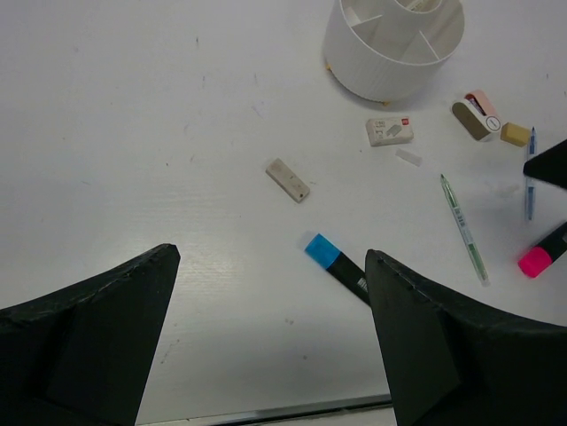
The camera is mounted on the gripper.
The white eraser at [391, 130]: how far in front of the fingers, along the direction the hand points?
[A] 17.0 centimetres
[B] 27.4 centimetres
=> [B] 27.4 centimetres
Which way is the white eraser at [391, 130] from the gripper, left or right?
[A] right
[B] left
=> [A] right
